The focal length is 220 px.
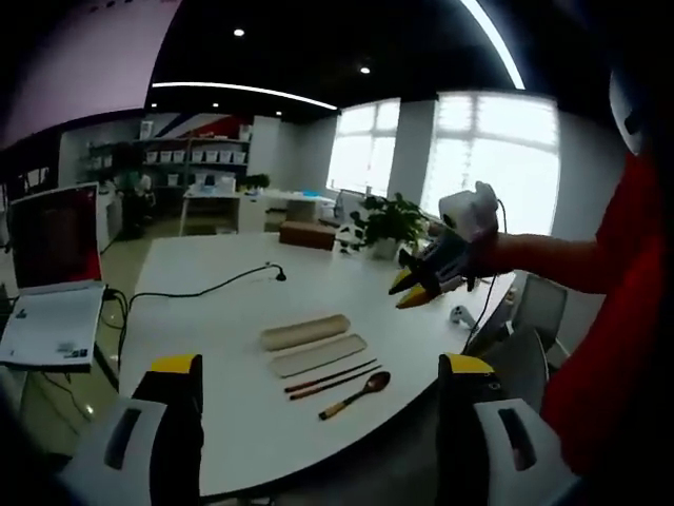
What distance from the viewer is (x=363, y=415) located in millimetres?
332

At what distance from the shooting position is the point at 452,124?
226.0 cm

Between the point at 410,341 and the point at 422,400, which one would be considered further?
the point at 410,341

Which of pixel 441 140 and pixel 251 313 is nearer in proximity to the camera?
pixel 251 313

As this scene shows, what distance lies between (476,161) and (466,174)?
0.224m

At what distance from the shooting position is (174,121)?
3.903 metres

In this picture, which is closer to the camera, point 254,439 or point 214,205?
point 254,439

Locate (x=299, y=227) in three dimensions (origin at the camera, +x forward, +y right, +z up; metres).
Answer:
(1.195, -0.164, 0.154)

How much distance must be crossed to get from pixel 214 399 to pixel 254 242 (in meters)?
0.897

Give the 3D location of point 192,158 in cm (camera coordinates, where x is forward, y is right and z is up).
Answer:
(427.6, -333.6, 234.7)

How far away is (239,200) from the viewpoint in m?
2.932

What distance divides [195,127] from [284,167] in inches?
109.47

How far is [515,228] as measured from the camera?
5.811 feet

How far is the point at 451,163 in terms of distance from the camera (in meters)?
2.394

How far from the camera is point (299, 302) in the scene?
68.2cm

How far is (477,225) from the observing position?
0.741 ft

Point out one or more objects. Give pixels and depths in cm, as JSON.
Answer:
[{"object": "white desk", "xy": [211, 316], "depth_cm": 52.2}]

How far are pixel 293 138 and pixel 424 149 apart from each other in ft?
13.416
